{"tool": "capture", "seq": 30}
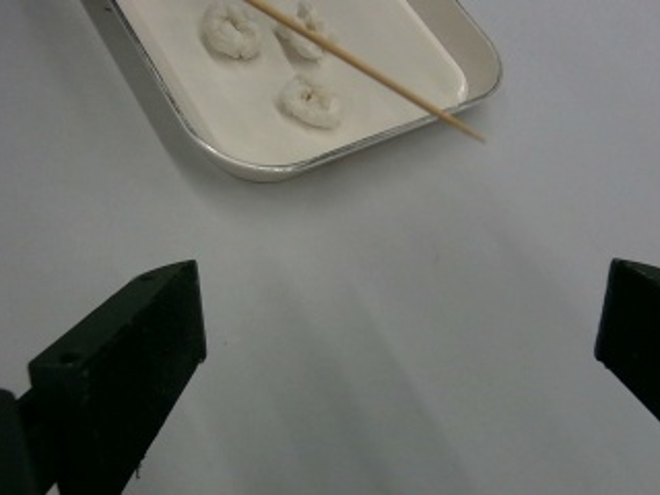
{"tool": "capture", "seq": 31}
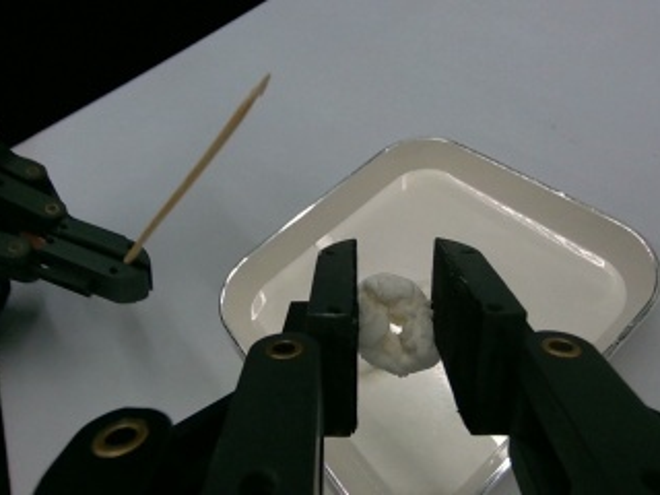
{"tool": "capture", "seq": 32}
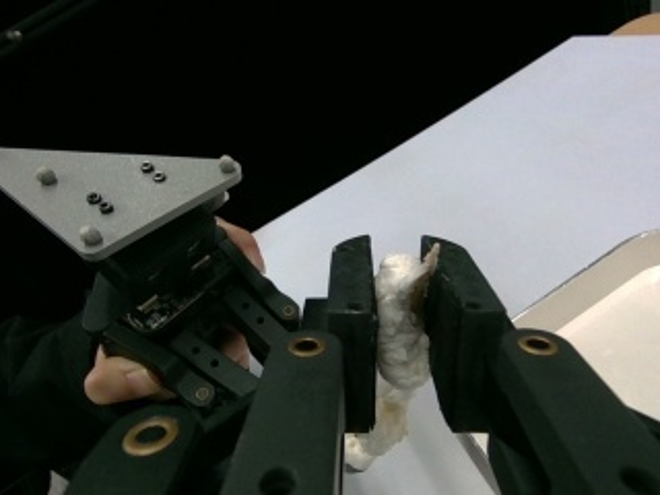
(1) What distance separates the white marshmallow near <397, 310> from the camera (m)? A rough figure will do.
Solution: 0.09
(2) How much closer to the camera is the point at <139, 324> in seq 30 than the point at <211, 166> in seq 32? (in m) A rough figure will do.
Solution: 0.10
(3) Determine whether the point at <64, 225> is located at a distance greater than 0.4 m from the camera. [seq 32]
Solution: No
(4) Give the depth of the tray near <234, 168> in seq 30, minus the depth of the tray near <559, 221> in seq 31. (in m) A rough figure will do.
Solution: -0.05
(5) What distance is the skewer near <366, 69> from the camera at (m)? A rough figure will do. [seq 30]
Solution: 0.20
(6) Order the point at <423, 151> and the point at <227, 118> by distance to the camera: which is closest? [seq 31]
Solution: point at <423, 151>
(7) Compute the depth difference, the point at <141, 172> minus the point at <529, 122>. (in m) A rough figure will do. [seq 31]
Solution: 0.10
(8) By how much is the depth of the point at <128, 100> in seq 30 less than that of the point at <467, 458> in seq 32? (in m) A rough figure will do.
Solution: 0.03
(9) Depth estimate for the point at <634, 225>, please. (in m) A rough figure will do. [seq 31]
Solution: 0.19
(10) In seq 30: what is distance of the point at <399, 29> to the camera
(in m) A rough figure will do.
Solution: 0.22
